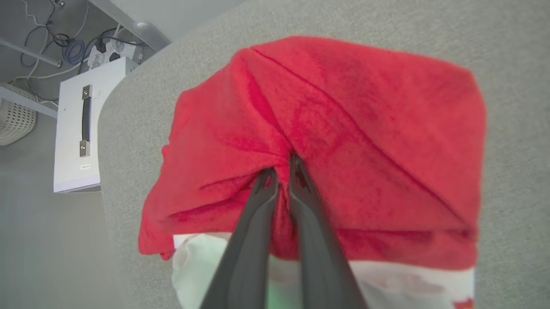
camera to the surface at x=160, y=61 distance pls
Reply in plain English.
It's 27.7 centimeters away.

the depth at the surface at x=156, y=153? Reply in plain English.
Roughly 23.9 centimeters from the viewpoint.

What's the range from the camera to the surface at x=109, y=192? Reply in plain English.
Around 26.4 centimeters.

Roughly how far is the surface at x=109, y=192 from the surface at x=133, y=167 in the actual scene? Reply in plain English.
roughly 5.6 centimeters

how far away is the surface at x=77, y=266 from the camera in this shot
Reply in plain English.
About 72.1 centimeters.

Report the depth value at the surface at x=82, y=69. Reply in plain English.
The depth is 83.5 centimeters.

